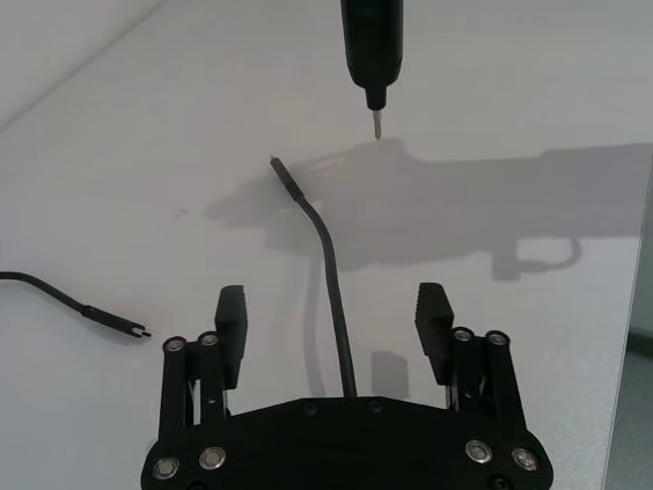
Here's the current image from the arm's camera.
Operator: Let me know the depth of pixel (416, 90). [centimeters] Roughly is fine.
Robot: About 36 cm
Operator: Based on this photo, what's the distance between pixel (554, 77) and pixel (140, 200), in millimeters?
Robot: About 302 mm
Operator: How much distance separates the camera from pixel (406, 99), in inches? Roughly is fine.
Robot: About 14 in
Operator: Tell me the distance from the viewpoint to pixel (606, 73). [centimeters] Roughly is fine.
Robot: About 32 cm
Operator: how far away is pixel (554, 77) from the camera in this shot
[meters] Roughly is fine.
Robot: About 0.33 m
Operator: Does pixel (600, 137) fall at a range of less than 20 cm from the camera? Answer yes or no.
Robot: No
